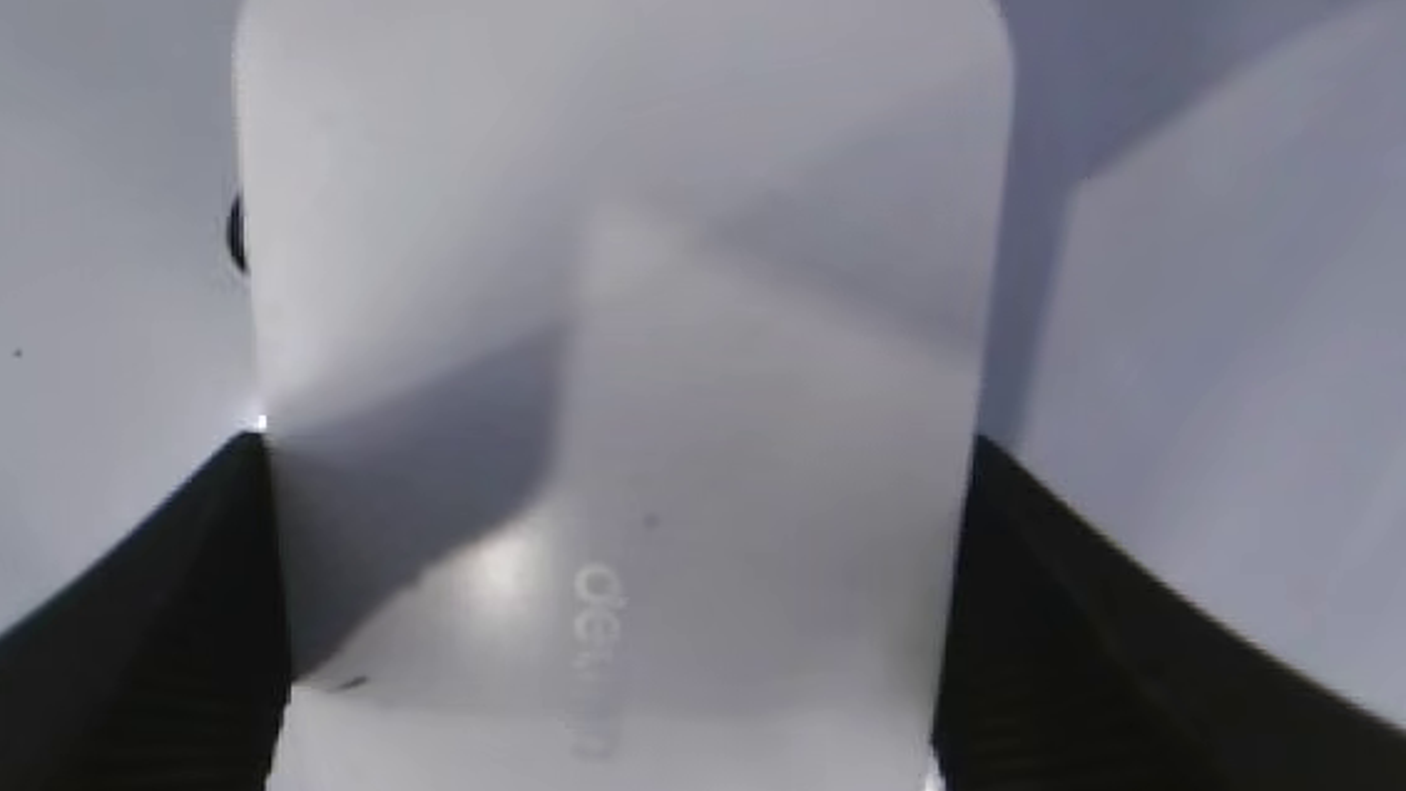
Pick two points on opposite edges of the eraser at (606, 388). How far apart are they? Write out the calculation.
True size ≈ 6.0 cm
Endpoints: (260, 388), (976, 388)
Size in pixels = 976 − 260 = 716 px
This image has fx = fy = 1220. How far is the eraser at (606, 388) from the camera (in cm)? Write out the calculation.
Distance from the camera = focal length × true size ÷ size in pixels = 1220 × 6.0 ÷ 716 = 10.2 cm
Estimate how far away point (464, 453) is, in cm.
10.5
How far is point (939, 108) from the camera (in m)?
0.094
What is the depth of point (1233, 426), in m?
0.177
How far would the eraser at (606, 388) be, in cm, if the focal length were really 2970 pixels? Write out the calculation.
Distance from the camera = focal length × true size ÷ size in pixels = 2970 × 6.0 ÷ 716 = 24.9 cm
